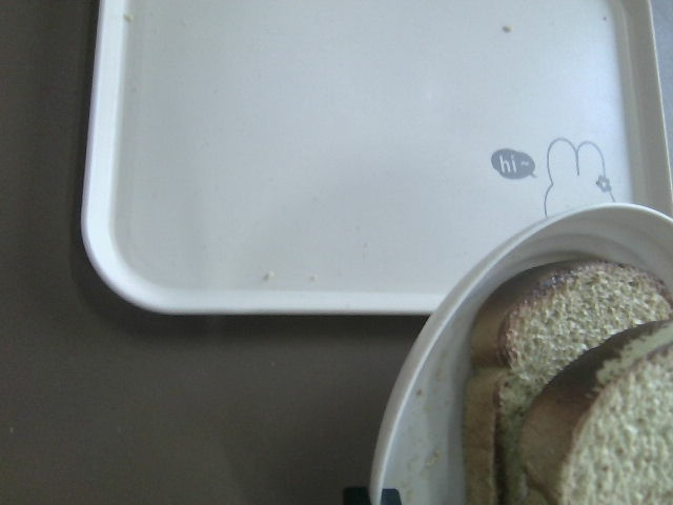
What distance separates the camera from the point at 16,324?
0.18 metres

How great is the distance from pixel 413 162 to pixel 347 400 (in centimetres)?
11.9

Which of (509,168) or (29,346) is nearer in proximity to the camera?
(29,346)

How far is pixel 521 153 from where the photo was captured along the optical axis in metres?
0.27

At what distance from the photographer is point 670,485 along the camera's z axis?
0.470 ft

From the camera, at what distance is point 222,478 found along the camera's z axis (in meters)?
0.20

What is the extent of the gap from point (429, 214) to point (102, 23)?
6.53 inches

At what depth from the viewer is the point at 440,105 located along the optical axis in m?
0.26

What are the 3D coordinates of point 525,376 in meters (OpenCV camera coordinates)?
(0.061, 0.039, 0.159)

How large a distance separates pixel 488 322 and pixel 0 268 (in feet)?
0.58

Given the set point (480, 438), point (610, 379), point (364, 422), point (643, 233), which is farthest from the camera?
point (364, 422)

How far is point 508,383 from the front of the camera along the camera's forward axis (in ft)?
0.52

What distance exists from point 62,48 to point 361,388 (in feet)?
0.62

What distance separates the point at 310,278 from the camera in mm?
217

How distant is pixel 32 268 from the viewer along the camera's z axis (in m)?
0.18

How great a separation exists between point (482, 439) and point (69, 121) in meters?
0.20

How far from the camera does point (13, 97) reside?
0.622 ft

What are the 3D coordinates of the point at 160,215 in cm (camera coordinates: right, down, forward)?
(-7.2, -1.7, 20.1)

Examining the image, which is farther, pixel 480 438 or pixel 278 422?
pixel 278 422

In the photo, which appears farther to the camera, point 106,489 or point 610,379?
point 106,489

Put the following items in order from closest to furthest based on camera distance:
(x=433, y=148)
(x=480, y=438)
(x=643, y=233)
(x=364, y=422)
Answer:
(x=480, y=438) → (x=643, y=233) → (x=364, y=422) → (x=433, y=148)

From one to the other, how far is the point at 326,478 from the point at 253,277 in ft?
0.30

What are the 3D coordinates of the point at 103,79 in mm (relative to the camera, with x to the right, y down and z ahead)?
(-94, -71, 196)
